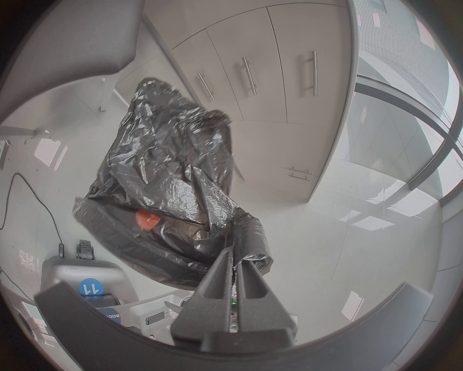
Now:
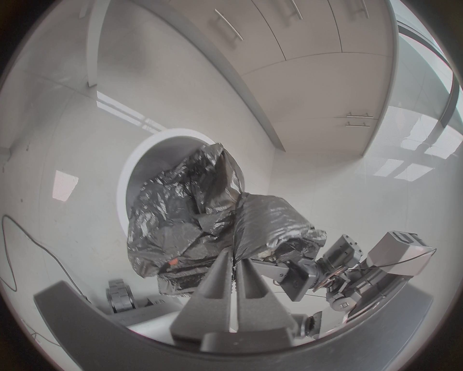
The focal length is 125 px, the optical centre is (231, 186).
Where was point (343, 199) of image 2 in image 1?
[279, 233]
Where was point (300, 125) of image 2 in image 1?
[254, 166]
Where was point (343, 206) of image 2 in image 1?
[277, 239]
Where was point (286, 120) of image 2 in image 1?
[244, 160]
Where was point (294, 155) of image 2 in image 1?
[251, 187]
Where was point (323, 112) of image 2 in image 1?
[271, 161]
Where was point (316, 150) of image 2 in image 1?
[268, 187]
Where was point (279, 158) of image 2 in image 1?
[238, 186]
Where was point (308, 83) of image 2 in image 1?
[259, 139]
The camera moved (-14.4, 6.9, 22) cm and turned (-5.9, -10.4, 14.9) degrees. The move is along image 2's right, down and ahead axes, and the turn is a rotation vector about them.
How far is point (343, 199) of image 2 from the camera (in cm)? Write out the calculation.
Same point in image 1: (279, 233)
Lens distortion: too large to triangulate
Depth: about 71.1 cm
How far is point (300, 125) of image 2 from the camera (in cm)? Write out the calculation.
Same point in image 1: (254, 166)
Lens distortion: too large to triangulate
Depth: about 69.4 cm
